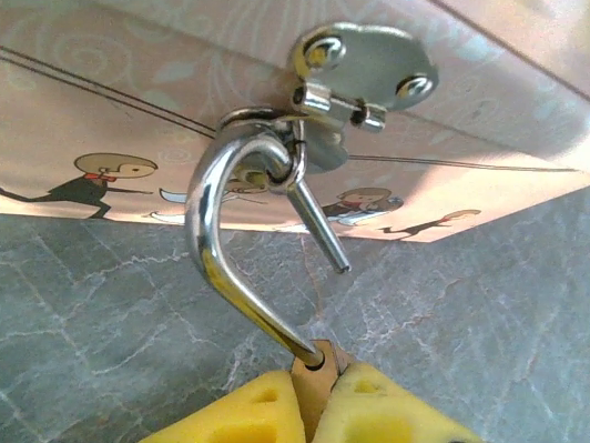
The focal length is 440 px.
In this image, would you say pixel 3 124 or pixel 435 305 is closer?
pixel 3 124

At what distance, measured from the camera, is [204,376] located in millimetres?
108

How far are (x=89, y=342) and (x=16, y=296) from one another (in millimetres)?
17

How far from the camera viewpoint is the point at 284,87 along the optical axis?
0.199 ft

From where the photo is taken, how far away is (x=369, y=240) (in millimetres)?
158

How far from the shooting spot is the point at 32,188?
0.281 ft

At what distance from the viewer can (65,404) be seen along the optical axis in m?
0.090

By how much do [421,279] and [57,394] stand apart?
0.419 ft

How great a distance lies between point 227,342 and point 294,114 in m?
0.070

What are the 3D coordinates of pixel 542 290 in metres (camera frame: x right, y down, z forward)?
(0.133, 0.037, 0.226)

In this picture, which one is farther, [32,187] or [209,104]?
[32,187]

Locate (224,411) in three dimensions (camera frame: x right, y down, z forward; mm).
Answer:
(-12, 32, 74)

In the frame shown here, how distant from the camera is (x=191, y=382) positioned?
10.6 centimetres

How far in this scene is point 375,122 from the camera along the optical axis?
0.214 feet

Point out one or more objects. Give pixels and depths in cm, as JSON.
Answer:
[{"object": "metal hasp", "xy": [352, 71], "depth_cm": 5.7}, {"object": "small brass padlock", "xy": [312, 384], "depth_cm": 8.3}]

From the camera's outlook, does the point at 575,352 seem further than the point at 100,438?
Yes

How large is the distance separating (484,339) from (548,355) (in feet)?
0.178

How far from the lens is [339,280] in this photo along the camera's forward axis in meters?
0.144
